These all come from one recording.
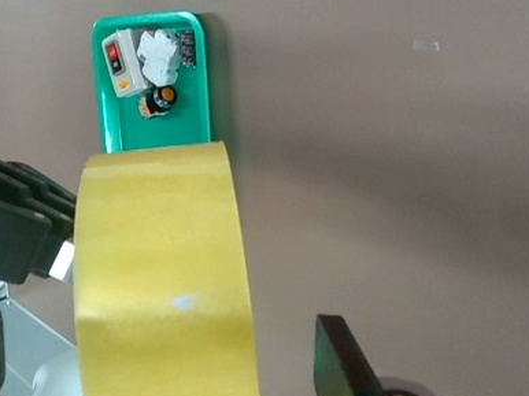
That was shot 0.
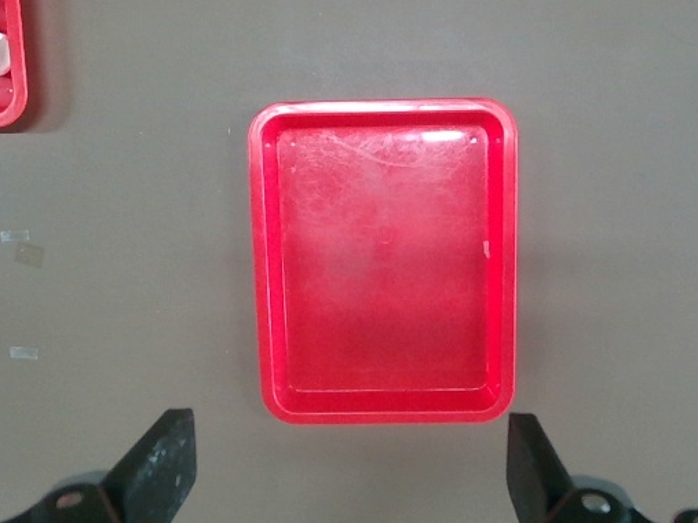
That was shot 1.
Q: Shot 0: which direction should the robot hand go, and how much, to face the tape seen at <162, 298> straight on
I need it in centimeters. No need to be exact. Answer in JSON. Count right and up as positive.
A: {"right_cm": 0, "up_cm": 1}
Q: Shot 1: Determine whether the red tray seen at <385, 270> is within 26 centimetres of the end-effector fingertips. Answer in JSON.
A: {"estimate": false}
